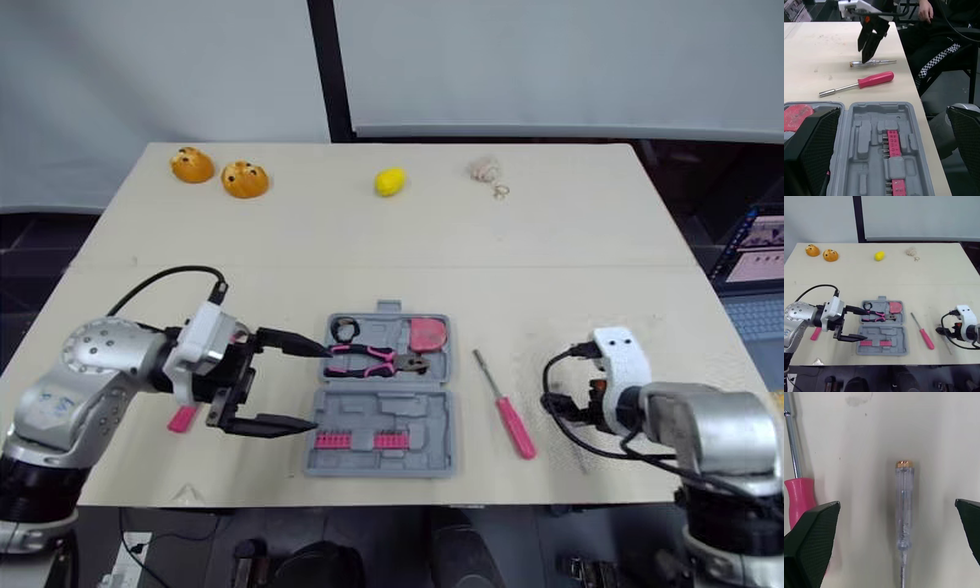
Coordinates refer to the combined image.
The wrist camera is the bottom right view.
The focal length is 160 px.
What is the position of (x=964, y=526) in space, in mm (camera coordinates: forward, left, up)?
(93, -48, -21)

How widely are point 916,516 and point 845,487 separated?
6.5 cm

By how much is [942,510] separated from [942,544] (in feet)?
0.090

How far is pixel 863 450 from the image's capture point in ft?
0.447

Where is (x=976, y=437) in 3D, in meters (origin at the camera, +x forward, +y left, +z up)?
(0.127, -0.076, 0.042)

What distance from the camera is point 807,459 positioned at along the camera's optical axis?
0.142m

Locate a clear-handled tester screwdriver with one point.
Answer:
[904,510]

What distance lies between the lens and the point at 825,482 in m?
0.142

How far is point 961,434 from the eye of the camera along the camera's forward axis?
12.8cm

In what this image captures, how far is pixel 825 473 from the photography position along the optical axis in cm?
14.1

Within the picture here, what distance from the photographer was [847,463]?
0.454 feet

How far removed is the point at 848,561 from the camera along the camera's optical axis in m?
0.142

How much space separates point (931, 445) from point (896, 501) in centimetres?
5.4

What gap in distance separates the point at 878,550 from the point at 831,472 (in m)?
0.079

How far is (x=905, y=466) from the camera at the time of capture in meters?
0.128
